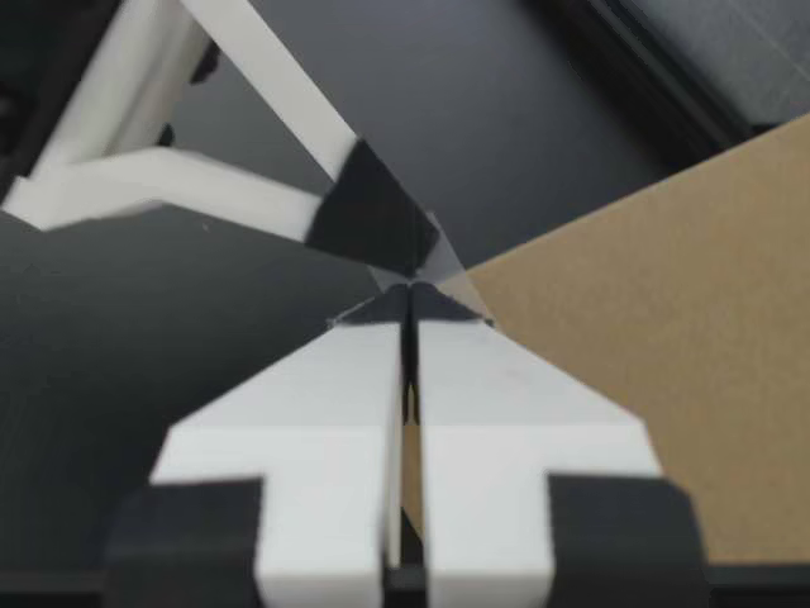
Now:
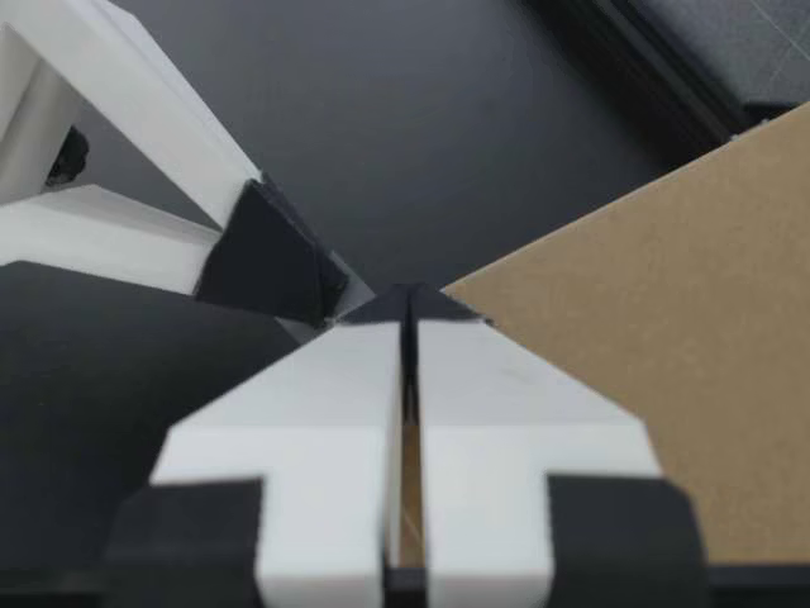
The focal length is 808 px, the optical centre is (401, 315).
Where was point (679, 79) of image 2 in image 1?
[692, 101]
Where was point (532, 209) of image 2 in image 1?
[555, 216]
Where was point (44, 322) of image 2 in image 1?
[103, 306]
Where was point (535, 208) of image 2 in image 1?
[559, 215]
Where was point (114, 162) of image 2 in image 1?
hidden
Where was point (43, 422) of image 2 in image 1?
[102, 396]
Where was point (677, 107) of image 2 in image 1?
[691, 126]
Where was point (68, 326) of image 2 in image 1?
[126, 310]
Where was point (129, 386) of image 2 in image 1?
[182, 366]
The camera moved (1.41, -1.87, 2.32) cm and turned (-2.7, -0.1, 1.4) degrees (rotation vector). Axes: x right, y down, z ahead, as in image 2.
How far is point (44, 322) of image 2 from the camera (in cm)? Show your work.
In image 1: (103, 306)
Lens distortion: small
Corrected for the turn = (103, 306) rotated by (2.7, 0.1, -1.4) degrees = (104, 275)
Disparity in x = 104 − 44 = 60 px
Pixels from centre = 104 − 401 = -297 px
Depth = (focal length × move right − pixels from centre × move ahead) / disparity = (808 × 1.41 − (-297) × 2.32) / 60 = (1139.28 − (-689.04)) / 60 = 1828.32 / 60 = 30.5 cm
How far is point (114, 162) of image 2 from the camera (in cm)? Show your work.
In image 1: hidden, so can't triangulate
Estimated depth ≈ 34.2 cm
